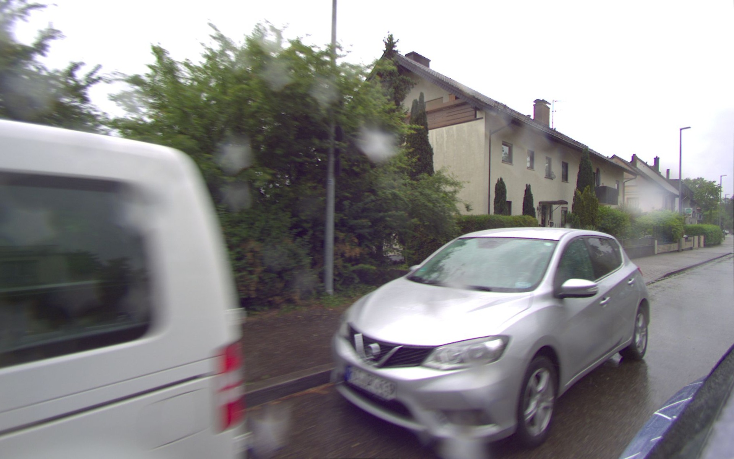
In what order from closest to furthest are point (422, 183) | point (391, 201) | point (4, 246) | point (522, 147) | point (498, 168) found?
point (4, 246), point (391, 201), point (422, 183), point (498, 168), point (522, 147)

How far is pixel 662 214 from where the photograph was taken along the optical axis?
2769 centimetres

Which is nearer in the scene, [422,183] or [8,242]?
[8,242]

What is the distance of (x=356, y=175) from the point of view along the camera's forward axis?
8148 mm

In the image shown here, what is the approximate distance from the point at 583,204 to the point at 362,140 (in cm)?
1543

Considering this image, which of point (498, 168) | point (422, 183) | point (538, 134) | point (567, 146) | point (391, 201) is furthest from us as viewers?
point (567, 146)

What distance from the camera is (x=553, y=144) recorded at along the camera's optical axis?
911 inches

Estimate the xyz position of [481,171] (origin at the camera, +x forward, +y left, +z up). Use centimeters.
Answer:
(1750, -552, 236)

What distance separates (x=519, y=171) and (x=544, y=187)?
3432mm

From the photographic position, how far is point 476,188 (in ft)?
58.1

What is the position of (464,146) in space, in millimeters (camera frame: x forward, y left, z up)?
(18177, -4910, 3638)

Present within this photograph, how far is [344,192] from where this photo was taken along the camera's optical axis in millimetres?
7625

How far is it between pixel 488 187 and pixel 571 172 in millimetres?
11450

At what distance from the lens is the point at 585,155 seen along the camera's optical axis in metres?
23.3

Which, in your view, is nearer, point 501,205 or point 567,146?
point 501,205

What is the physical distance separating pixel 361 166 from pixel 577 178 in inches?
910

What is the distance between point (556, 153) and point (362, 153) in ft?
63.9

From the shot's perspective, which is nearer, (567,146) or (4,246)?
(4,246)

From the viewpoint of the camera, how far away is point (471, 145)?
1788 centimetres

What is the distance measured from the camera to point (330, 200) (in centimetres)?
808

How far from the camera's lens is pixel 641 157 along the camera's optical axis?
60664 mm

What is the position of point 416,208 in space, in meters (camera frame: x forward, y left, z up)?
(8.84, -1.27, 0.37)

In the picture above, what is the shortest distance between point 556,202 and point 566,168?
357 cm
